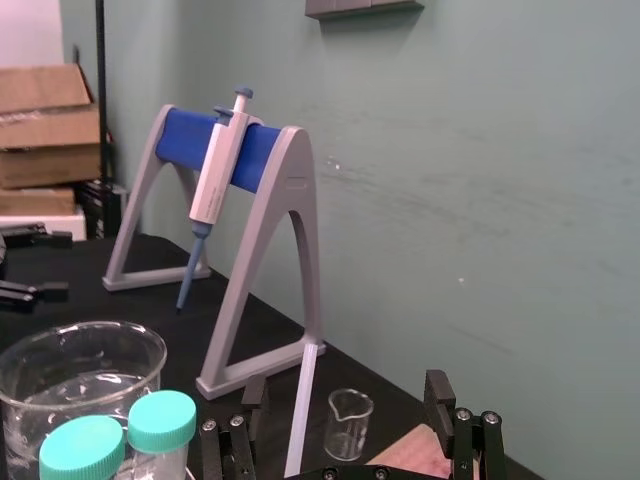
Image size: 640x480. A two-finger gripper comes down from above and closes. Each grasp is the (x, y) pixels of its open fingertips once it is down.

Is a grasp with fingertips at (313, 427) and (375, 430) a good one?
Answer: Yes

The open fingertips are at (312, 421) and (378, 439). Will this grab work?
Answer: Yes

